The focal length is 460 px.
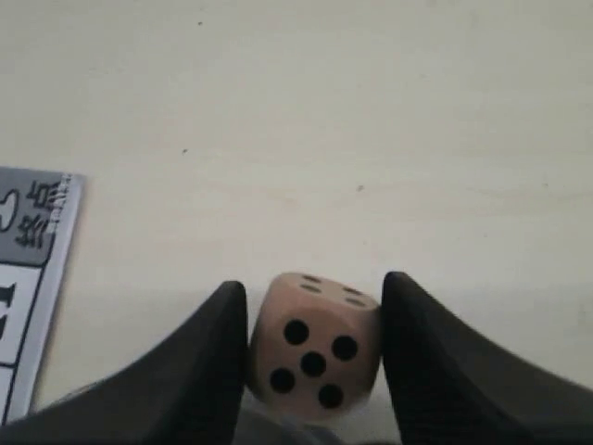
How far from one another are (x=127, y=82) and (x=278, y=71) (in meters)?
0.084

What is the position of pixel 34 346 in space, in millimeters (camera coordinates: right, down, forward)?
(-125, 68, 220)

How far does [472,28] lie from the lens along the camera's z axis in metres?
0.263

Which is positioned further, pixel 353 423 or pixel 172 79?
pixel 172 79

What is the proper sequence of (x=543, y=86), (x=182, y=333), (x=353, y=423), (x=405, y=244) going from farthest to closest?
(x=543, y=86) → (x=405, y=244) → (x=353, y=423) → (x=182, y=333)

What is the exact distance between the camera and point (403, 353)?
0.097 m

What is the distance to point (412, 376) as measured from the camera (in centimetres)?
9.2

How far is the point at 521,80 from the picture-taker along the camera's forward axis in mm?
254

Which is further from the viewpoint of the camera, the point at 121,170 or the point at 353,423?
the point at 121,170

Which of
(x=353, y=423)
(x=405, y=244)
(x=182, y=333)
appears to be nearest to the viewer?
(x=182, y=333)

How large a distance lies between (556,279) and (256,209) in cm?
15.3

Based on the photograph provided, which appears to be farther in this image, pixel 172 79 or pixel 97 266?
pixel 172 79

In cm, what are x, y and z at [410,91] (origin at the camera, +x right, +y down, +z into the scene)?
(6.4, -6.2, 25.3)

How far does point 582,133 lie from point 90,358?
0.903ft

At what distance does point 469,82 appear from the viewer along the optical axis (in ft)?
0.834

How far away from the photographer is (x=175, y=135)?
248mm

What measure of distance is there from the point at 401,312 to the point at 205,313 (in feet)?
0.136

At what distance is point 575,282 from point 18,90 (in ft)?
1.016

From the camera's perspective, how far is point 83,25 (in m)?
0.266

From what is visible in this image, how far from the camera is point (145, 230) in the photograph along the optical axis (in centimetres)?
23.5

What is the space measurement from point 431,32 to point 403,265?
13.5 centimetres

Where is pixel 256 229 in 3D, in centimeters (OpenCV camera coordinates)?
(-2.0, 1.3, 23.4)

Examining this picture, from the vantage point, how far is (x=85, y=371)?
21.8 cm
